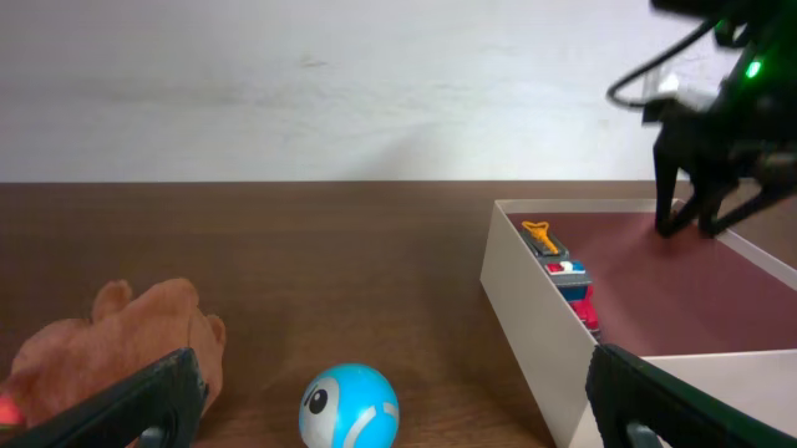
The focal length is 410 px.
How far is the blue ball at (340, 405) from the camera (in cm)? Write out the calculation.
Physical size ~ 5.5 cm
Opposite edges: (300, 405), (397, 405)
Size in pixels = 397 - 300 = 97 px
Distance from the camera = focal length * physical size / size in pixels = 410 * 5.5 / 97 = 23.2 cm
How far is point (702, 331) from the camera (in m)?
0.34
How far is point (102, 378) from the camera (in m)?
0.21
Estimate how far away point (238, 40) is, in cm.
50.7
